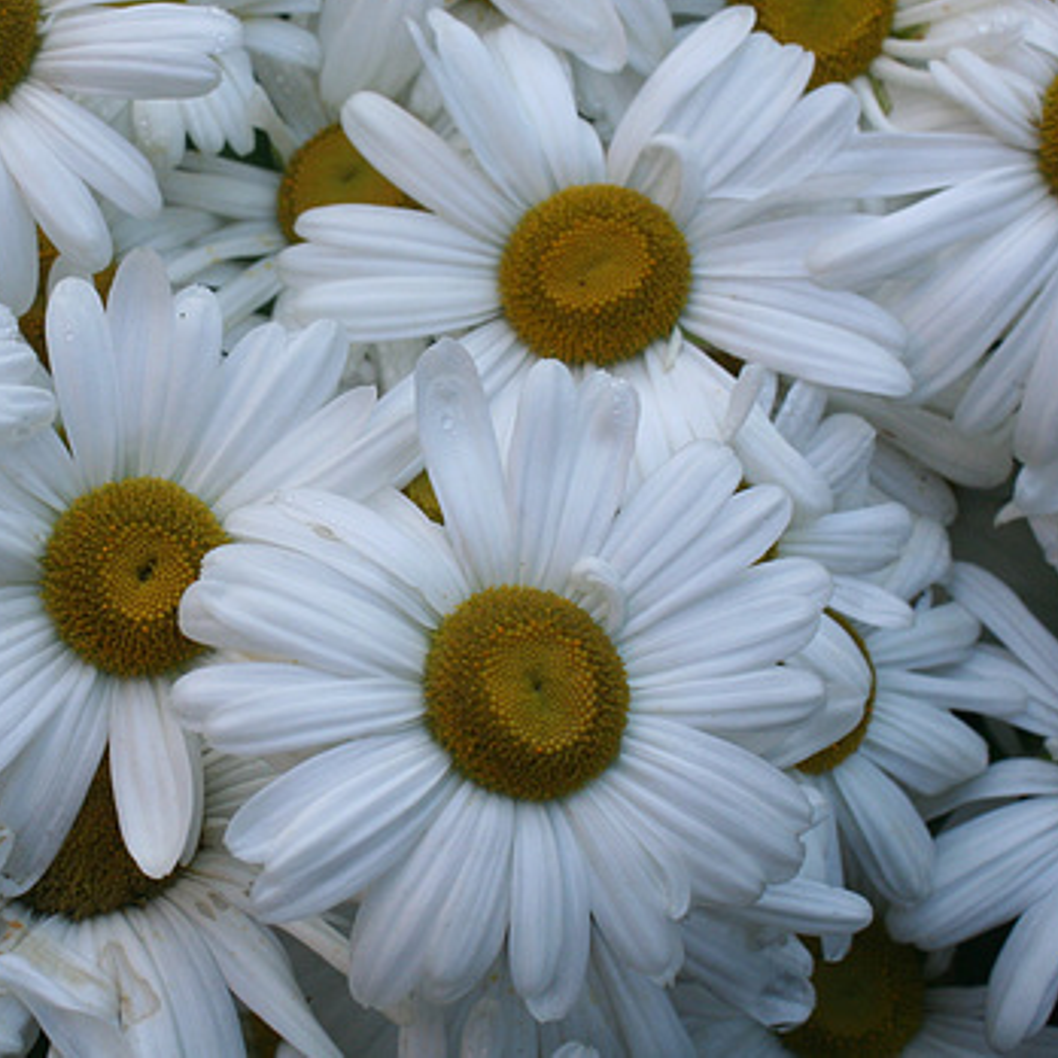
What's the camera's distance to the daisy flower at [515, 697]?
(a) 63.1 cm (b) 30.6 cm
(b) 30.6 cm
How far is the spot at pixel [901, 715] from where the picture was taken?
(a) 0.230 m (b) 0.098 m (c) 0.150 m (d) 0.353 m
(d) 0.353 m
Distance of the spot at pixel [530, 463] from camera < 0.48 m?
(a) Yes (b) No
(a) Yes
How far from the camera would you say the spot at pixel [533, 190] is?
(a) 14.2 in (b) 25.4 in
(a) 14.2 in
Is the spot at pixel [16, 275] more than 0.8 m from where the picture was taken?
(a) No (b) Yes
(a) No
